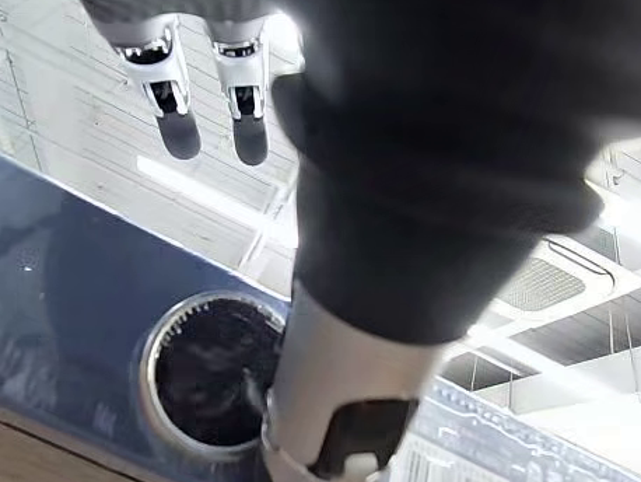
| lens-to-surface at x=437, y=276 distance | 51 mm |
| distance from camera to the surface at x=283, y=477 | 73 mm |
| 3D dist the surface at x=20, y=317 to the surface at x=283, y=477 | 58 mm |
